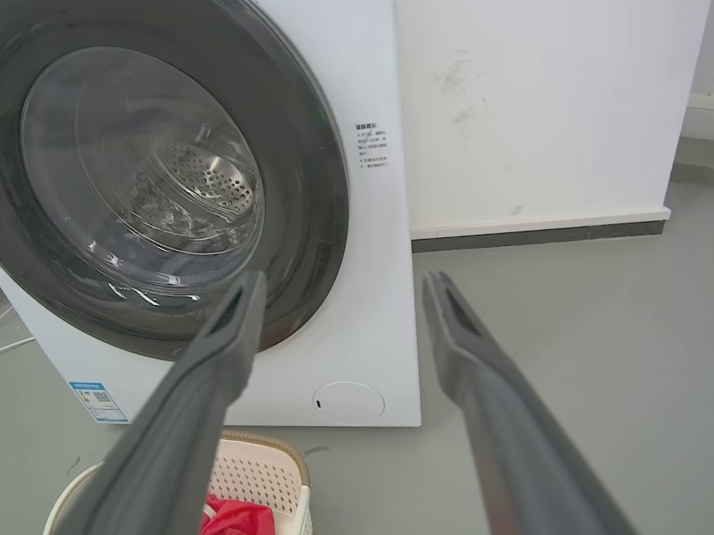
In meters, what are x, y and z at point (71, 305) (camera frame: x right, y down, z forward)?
(-0.401, 0.053, 0.532)

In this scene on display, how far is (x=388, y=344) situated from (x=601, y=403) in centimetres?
41.9

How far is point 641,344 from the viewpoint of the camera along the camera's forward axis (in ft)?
2.61

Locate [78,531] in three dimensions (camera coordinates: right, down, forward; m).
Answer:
(-0.038, 0.037, 0.052)

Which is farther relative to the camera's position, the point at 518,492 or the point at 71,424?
the point at 71,424

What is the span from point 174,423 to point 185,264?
550 mm

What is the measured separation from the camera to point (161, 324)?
54.7cm

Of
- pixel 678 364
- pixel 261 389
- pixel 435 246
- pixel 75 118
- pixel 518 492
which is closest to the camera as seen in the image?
pixel 518 492

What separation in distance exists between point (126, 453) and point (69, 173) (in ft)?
1.91

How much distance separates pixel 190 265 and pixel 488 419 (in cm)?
56.3

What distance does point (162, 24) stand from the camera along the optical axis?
13.27 inches

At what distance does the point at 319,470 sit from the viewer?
0.66 meters

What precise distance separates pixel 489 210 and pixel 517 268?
169 millimetres

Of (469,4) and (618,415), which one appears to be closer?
(618,415)

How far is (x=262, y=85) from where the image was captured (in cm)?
35.3

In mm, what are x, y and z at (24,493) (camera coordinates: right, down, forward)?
(-597, 408, 666)

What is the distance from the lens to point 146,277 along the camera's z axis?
0.56 meters

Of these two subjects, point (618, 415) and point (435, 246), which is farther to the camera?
point (435, 246)

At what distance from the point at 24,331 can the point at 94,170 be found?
901 mm

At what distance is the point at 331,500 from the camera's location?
61.3cm

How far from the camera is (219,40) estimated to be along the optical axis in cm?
33.6

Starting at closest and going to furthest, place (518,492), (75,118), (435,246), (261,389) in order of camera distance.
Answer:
(518,492) < (75,118) < (261,389) < (435,246)

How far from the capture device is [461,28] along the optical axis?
867mm
